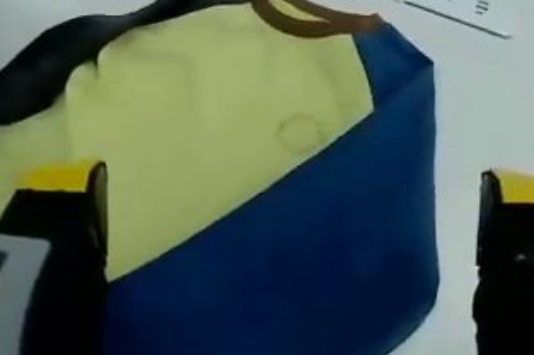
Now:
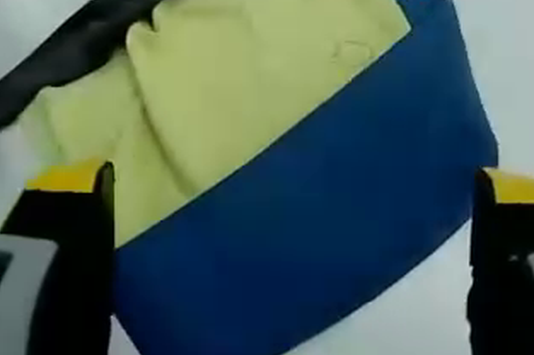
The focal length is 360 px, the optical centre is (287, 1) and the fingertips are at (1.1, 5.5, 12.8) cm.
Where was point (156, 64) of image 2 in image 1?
[92, 117]
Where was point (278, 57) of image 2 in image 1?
[222, 122]
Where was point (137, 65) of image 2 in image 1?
[72, 117]
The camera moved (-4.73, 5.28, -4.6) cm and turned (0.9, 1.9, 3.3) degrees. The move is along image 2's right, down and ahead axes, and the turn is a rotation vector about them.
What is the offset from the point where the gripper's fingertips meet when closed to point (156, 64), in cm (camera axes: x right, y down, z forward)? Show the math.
Same point in image 1: (92, 117)
Lens distortion: too large to triangulate
Depth ≈ 28.0 cm
Right of the camera ≈ -10.8 cm
Down from the camera ≈ 5.2 cm
From the fingertips = (right, down, depth) - fingertips = (-10.8, 5.2, 28.0) - (1.1, 5.5, 12.8) = (-11.9, -0.3, 15.2) cm
If I closed now, would that point be between the fingertips? no
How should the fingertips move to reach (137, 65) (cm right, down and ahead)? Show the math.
Same point in image 1: (72, 117)
Lens distortion: too large to triangulate
Depth ≈ 27.5 cm
Right of the camera ≈ -12.4 cm
Down from the camera ≈ 5.3 cm
From the fingertips = (right, down, depth) - fingertips = (-12.4, 5.3, 27.5) - (1.1, 5.5, 12.8) = (-13.5, -0.2, 14.7) cm
If I closed now, would that point be between the fingertips? no
